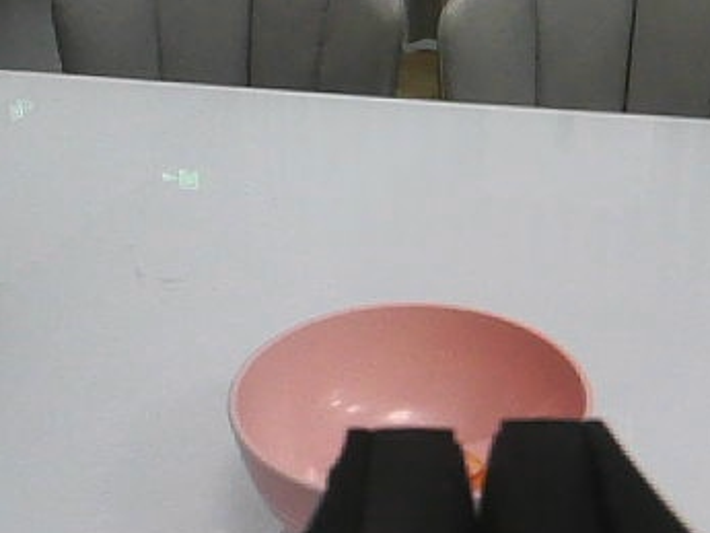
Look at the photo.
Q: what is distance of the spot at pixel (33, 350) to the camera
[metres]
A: 0.534 m
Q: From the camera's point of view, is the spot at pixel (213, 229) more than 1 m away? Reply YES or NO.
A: NO
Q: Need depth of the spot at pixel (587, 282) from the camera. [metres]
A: 0.590 m
